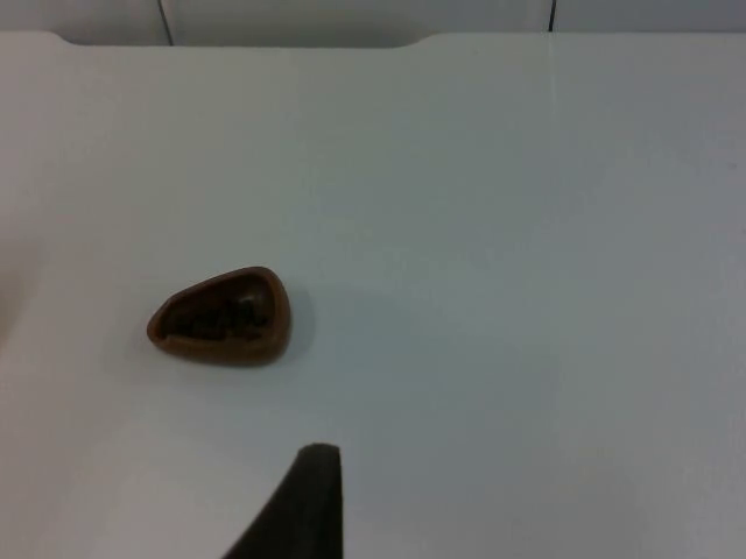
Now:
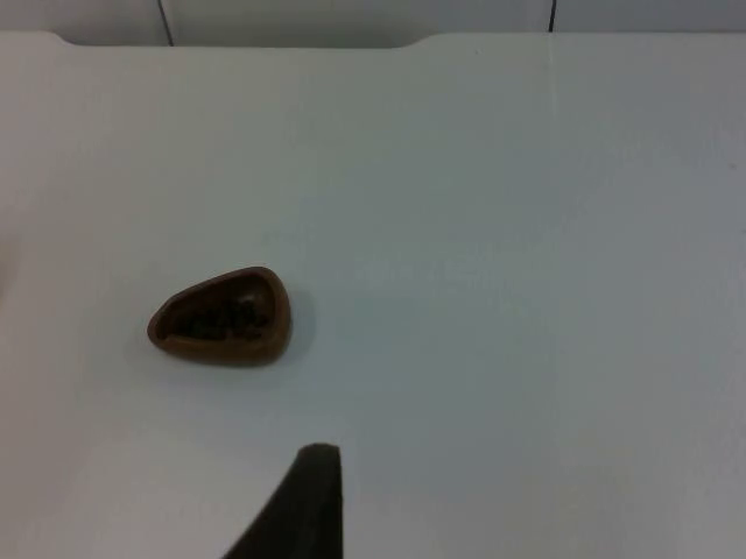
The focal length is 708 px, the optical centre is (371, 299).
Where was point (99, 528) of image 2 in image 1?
[99, 528]
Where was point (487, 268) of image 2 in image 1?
[487, 268]
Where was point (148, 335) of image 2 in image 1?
[148, 336]
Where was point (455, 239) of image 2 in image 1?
[454, 239]
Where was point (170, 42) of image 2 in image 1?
[170, 42]
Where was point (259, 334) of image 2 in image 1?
[258, 335]
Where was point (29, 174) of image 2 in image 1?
[29, 174]
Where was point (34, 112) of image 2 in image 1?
[34, 112]
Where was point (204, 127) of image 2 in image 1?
[204, 127]
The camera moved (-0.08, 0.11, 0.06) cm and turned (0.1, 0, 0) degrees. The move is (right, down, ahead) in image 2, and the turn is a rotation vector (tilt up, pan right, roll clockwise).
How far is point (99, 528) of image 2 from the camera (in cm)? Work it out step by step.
Match in image 1: (99, 528)
Lens distortion: small
With the camera's turn undone = (99, 528) rotated by (-0.1, 0, 0) degrees = (99, 529)
Shift in y = 529 - 528 = 1 px, too small to triangulate
Depth ≈ 40.8 cm
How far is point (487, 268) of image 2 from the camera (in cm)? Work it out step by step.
Match in image 1: (487, 268)
Lens distortion: small
With the camera's turn undone = (487, 268) rotated by (-0.1, 0, 0) degrees = (487, 269)
Shift in y = 269 - 268 = 1 px, too small to triangulate
Depth ≈ 51.7 cm
